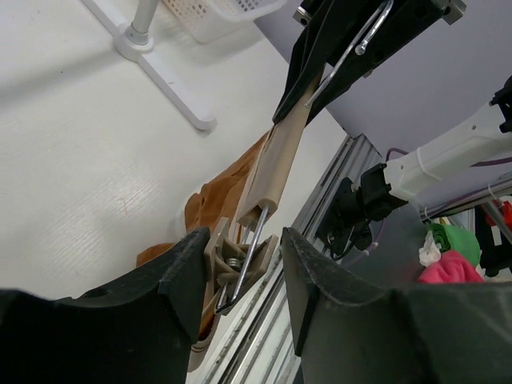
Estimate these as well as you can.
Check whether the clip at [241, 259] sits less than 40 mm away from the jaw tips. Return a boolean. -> True
